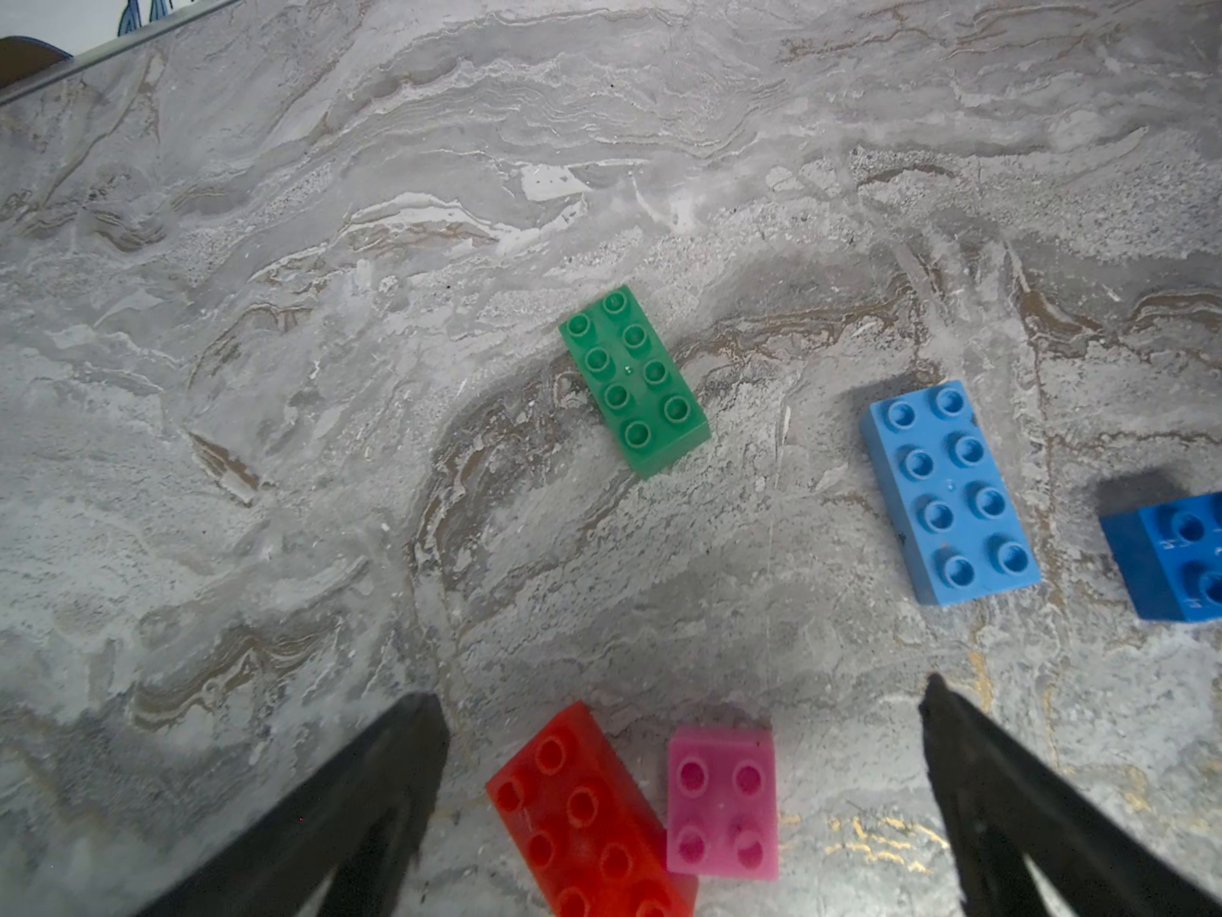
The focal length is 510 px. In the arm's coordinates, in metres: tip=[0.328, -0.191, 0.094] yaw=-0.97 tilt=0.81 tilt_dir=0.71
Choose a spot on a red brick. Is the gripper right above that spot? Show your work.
Red brick: at (587, 817)
Going straight down, the gripper lands at: (713, 679)
Gap right in the picture ≈ -0.036 m
Gap up in the picture ≈ -0.033 m
Picture right, in the arm's axes = (cos(yaw), sin(yaw)) = (cos(-0.97), sin(-0.97)) = (0.565, -0.825)
Picture up, in the arm's axes = (-sin(yaw), cos(yaw)) = (0.825, 0.565)
Move = gap right × picture right + gap up × picture up = -0.036 × (0.565, -0.825) + (-0.033) × (0.825, 0.565) = (-0.048, 0.011) m
Target = tip + move = (0.328, -0.191) + (-0.048, 0.011) = (0.280, -0.180) m
Length of the move = √((-0.048)² + 0.011²) = 0.049 m
Lined up (within 0.02 m)? 0.049 ≥ 0.02, so no
